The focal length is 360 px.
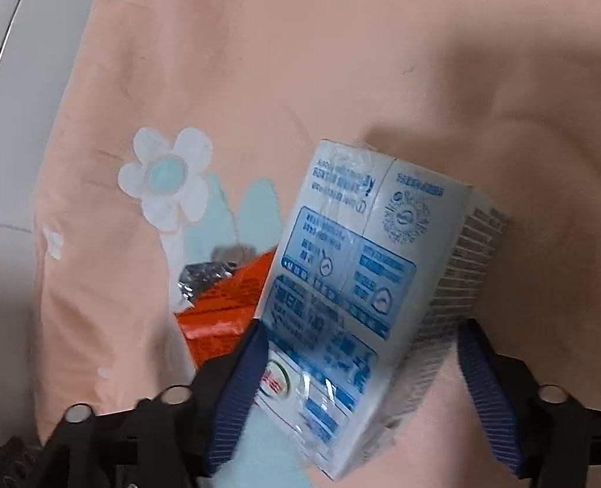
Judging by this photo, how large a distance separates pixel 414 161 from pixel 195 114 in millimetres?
193

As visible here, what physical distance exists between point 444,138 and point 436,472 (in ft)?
0.44

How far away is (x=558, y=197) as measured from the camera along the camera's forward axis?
0.306 feet

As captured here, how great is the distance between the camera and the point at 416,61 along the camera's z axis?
143mm

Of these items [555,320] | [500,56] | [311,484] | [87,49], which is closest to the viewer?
[555,320]

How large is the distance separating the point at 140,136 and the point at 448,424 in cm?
29.3

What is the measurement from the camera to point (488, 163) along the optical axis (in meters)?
0.11

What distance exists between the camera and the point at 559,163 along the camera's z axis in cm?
9.3

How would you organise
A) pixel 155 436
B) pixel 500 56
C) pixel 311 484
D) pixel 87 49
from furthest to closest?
pixel 87 49 > pixel 311 484 > pixel 500 56 > pixel 155 436

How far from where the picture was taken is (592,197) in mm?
84

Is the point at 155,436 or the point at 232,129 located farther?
the point at 232,129

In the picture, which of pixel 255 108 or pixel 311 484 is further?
pixel 255 108

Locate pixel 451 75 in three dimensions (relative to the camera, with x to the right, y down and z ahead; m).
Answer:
(0.061, -0.072, 0.129)

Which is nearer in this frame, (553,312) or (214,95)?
(553,312)

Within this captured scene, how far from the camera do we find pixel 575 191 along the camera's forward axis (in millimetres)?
88

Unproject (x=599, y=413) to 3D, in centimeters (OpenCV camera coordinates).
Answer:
(7.1, 4.4, 5.8)

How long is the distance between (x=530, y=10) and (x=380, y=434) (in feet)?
0.57

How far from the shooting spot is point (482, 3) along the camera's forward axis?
11.7cm

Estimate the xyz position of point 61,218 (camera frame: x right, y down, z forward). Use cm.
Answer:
(-22.9, -2.1, 28.4)

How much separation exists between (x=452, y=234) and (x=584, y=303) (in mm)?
53

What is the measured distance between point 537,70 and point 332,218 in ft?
0.31

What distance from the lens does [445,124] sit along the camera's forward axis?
13.0cm

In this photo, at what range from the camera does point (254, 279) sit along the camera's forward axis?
0.624 ft
